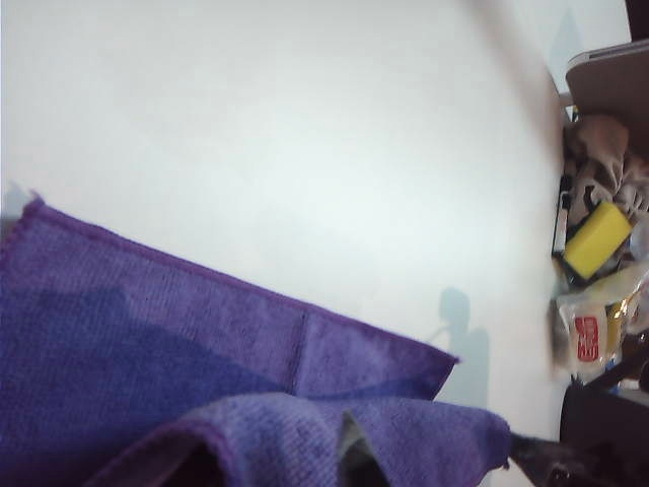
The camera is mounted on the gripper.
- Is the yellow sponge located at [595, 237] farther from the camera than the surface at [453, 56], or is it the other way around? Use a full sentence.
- Comparing how far the yellow sponge located at [595, 237] and the surface at [453, 56] are from the camera, the farther is the yellow sponge located at [595, 237].
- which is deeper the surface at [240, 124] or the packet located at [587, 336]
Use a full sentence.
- Between the surface at [240, 124] and the packet located at [587, 336], the greater distance from the camera belongs to the packet located at [587, 336].
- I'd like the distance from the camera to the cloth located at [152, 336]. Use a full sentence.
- The range from the camera to the cloth located at [152, 336] is 17.2 centimeters.
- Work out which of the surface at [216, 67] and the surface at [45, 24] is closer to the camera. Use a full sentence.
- Out of the surface at [216, 67] and the surface at [45, 24], closest to the camera is the surface at [45, 24].
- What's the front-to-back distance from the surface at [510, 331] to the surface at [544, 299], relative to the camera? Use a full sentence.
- Relative to the camera, the surface at [544, 299] is deeper than the surface at [510, 331] by 12.6 centimeters.
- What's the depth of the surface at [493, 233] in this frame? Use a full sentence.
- In camera coordinates, the surface at [493, 233] has a depth of 49.1 centimeters.
